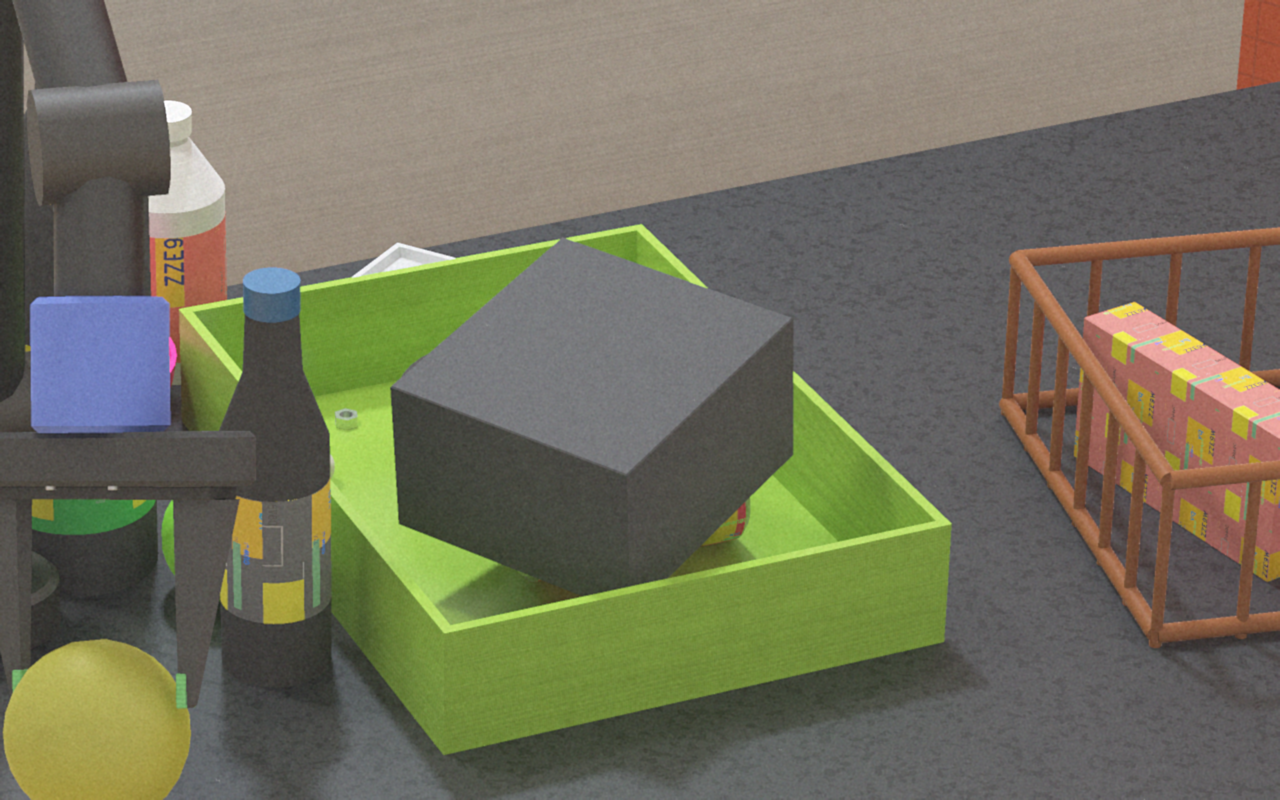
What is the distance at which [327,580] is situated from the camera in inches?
101.22

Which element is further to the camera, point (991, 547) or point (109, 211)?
point (991, 547)

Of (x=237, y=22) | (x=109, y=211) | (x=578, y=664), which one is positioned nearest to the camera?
(x=109, y=211)

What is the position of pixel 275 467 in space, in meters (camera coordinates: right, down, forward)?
(-0.192, 0.036, 2.515)

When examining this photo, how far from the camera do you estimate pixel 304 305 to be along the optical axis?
283.4cm

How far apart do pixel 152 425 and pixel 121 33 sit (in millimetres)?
1081

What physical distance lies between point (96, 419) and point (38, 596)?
48.5cm

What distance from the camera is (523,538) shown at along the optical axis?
8.481 ft

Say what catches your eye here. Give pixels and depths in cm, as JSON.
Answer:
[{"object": "box", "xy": [593, 421], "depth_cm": 255.2}]

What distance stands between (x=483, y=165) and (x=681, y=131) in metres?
0.156

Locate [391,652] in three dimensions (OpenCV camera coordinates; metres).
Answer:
(-0.134, 0.136, 2.570)

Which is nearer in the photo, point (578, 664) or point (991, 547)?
point (578, 664)

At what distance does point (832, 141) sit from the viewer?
3.486 m

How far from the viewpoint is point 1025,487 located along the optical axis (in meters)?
2.795

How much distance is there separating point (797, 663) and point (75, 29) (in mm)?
636

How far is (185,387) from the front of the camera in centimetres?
282.2

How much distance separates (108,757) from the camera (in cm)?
211.2

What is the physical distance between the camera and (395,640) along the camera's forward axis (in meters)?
2.560
